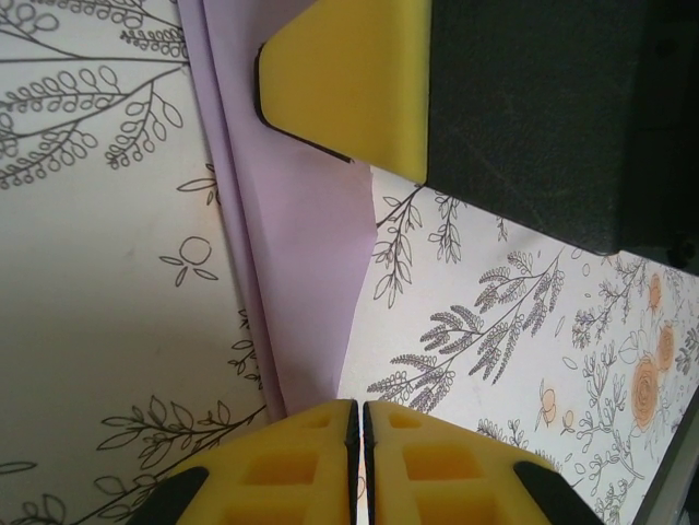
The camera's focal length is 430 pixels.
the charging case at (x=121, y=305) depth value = Charging case not visible
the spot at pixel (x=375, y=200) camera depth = 111 mm
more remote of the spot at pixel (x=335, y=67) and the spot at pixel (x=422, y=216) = The spot at pixel (x=422, y=216)
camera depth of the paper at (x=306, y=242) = 98 mm
